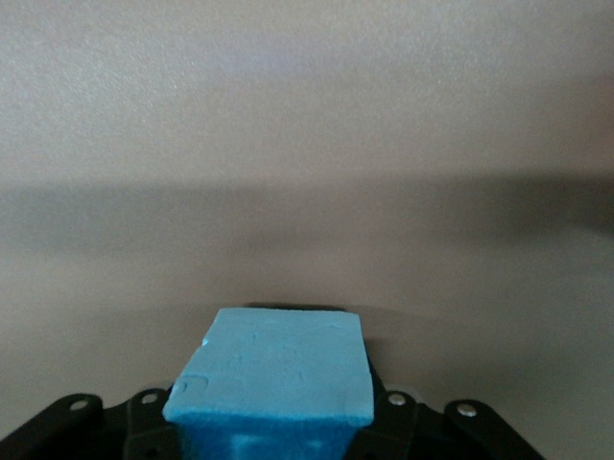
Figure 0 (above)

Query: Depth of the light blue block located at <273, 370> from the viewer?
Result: About 11.5 cm.
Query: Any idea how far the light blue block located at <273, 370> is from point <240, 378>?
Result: About 1.1 cm.
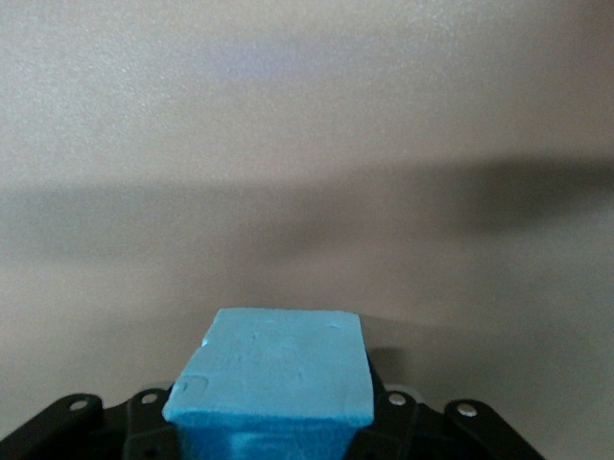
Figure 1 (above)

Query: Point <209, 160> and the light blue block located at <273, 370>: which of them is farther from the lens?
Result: Point <209, 160>.
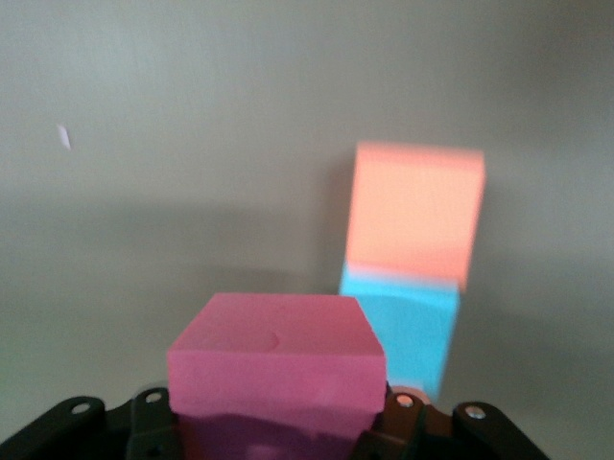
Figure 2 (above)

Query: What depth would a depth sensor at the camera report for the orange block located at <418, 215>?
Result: About 17.8 cm.
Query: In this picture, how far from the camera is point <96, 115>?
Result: About 24.8 cm.
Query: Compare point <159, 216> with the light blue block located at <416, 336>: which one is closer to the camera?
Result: The light blue block located at <416, 336>.
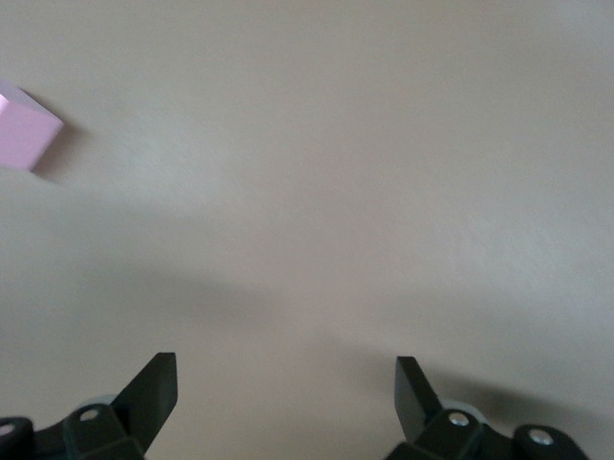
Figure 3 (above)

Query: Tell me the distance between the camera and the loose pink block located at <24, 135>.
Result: About 33.1 cm.
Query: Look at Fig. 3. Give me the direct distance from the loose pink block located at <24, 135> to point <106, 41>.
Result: About 11.6 cm.
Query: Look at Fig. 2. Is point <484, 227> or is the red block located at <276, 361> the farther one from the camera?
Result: Point <484, 227>.
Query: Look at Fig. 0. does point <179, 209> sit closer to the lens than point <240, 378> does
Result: Nope.
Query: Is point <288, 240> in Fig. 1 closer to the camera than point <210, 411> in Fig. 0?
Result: Nope.
